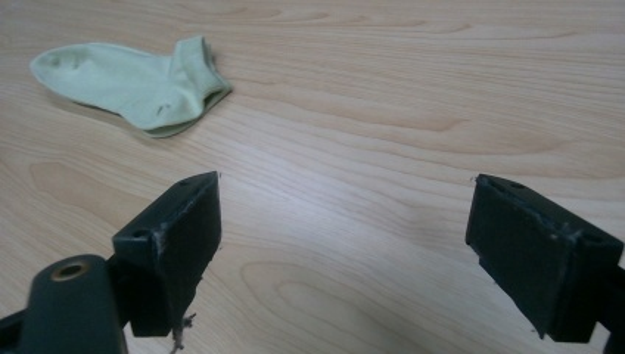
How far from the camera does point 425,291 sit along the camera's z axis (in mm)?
140

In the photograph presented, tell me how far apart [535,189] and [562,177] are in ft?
0.051

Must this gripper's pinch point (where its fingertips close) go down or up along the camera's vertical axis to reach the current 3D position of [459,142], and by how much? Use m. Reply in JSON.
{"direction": "up", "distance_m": 0.026}

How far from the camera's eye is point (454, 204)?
16.1 cm

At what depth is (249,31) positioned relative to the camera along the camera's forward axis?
29.4 centimetres

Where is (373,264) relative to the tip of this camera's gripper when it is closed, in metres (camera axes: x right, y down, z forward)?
(0.020, 0.035, 0.039)

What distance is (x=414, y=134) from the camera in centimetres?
19.1

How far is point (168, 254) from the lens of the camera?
67mm

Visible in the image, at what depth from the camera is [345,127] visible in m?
0.204

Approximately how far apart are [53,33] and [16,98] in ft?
0.400

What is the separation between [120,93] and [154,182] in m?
0.112

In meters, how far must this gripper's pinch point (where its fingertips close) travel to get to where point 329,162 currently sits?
0.079

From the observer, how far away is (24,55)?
359 mm

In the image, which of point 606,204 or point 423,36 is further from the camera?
point 423,36

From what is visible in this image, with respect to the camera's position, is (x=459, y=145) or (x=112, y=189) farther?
(x=112, y=189)

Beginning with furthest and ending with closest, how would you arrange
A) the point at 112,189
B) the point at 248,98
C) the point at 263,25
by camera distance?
the point at 263,25
the point at 248,98
the point at 112,189

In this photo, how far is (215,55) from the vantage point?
28.2 cm

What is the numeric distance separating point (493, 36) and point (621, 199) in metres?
0.138

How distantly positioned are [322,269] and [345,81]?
13.6 cm

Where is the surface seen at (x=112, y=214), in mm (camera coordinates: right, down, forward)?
(-124, 24, 198)

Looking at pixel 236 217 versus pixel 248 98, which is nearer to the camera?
pixel 236 217

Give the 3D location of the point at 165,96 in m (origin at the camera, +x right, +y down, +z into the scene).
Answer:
(-0.113, -0.062, 0.247)

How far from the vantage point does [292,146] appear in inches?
7.99

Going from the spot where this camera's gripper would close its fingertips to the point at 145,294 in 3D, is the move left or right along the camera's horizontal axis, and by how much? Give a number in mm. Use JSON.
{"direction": "left", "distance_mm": 43}

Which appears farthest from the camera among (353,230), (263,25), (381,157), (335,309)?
(263,25)

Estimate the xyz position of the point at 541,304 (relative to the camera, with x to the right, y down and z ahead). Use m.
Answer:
(0.051, 0.028, 0.070)
